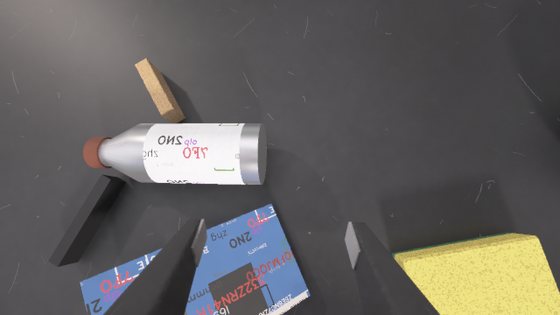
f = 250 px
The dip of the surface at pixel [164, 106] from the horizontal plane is 2 degrees.
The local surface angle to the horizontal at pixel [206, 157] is 19 degrees.
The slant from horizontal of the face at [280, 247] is 28 degrees.
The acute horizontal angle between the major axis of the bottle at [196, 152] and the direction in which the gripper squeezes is 0 degrees.
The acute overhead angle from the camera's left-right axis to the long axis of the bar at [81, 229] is 63 degrees.
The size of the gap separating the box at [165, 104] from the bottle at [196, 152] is 10 mm.
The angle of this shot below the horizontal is 78 degrees.
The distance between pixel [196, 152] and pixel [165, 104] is 77 mm.
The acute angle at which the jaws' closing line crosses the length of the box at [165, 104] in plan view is 58 degrees.
